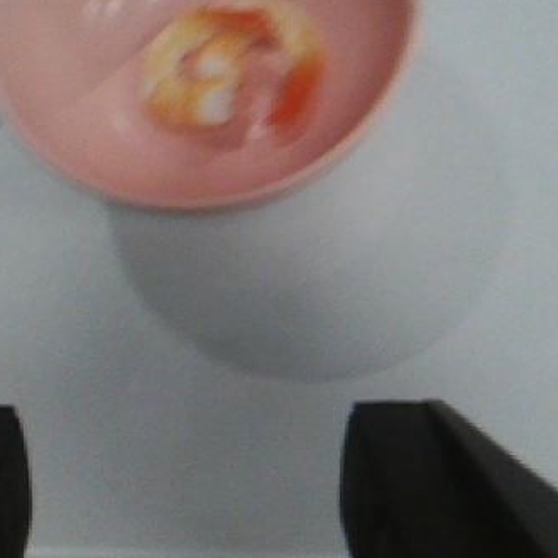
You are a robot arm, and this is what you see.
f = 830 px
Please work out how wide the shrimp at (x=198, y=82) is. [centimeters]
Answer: My estimate is 3.9 centimeters.
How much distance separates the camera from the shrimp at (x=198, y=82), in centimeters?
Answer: Its depth is about 29.0 centimeters.
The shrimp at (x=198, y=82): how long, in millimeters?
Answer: About 63 millimeters.
